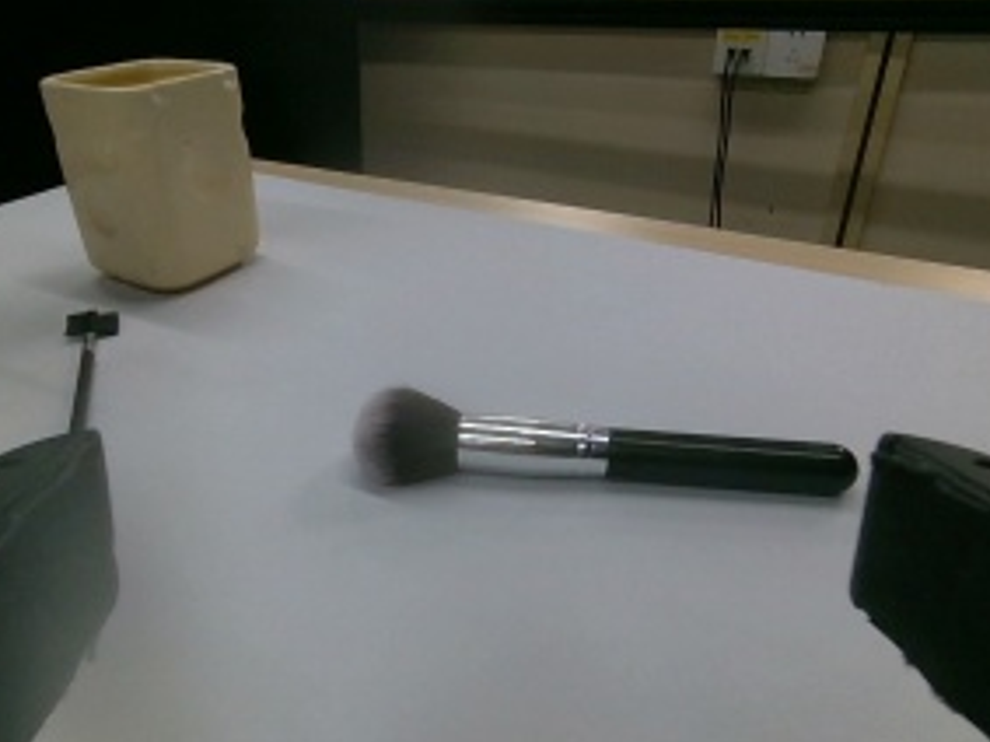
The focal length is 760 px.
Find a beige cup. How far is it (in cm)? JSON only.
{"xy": [141, 117], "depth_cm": 36.5}
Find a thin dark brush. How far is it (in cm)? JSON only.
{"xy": [411, 421], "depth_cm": 25.6}
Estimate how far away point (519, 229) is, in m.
0.48
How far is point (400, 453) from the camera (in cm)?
25.7
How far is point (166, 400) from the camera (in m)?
0.32
